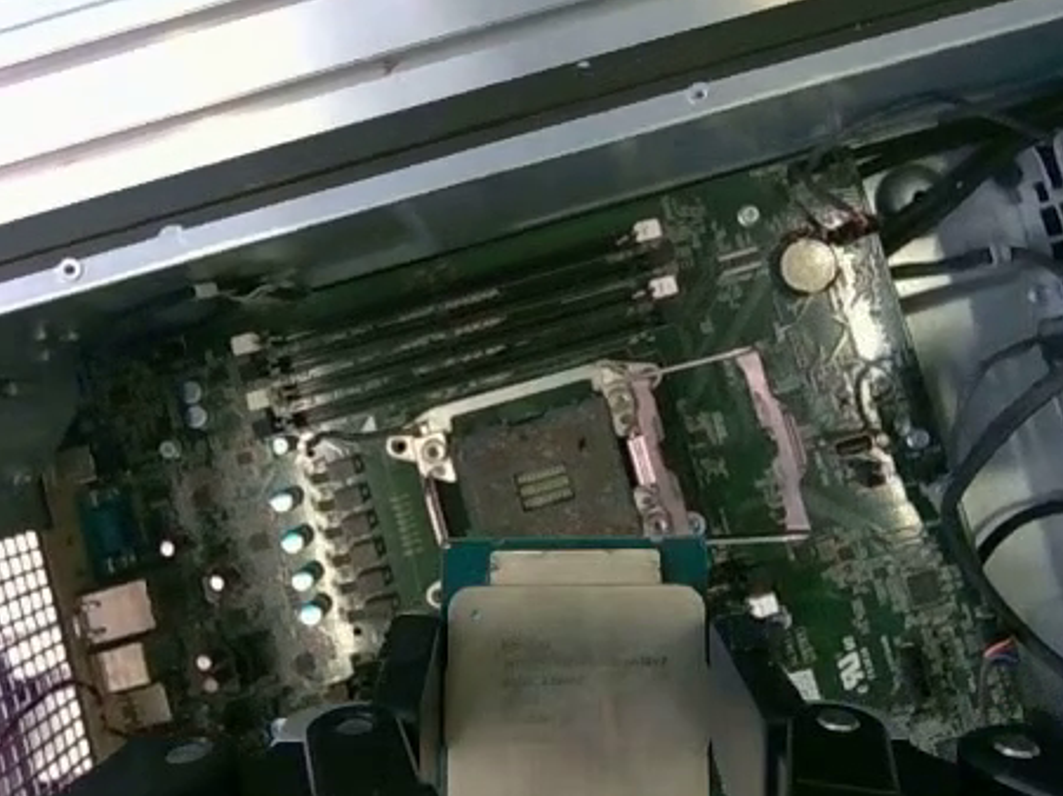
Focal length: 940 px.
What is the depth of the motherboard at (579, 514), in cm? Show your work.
Real size: about 30.4 cm
Edges: (75, 618), (936, 441)
Size in the image = sqrt((936 - 75)^2 + (618 - 441)^2) = 879 px
Distance = focal length * real size / size in the image = 940 * 30.4 / 879 = 32.5 cm
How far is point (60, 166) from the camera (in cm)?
37.7
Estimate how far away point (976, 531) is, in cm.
34.6
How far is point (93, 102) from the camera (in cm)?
37.8
